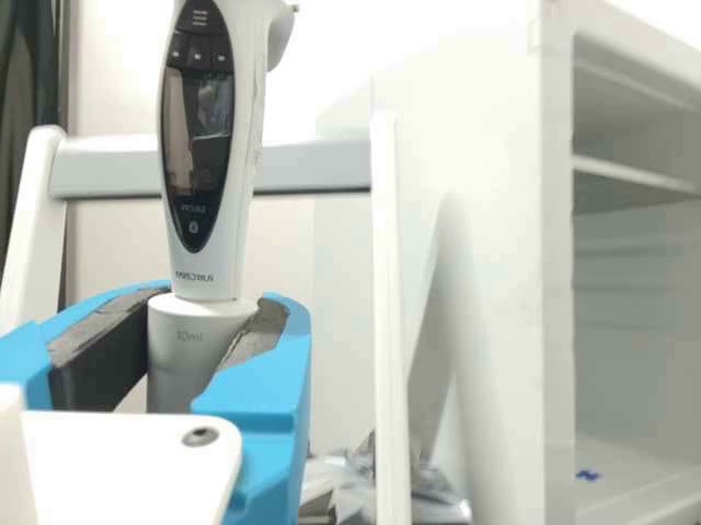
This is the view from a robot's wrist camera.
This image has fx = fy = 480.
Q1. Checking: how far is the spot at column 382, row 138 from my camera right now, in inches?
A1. The spot at column 382, row 138 sits about 14.4 in away.

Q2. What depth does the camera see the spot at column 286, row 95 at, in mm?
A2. Approximately 1237 mm.

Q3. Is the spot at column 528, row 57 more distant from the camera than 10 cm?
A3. yep

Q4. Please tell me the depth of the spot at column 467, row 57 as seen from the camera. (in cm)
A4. Looks like 38.6 cm.

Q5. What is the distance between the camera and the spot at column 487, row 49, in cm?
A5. It's roughly 36.6 cm from the lens.

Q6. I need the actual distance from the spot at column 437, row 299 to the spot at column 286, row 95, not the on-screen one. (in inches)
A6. It comes to 38.6 in.

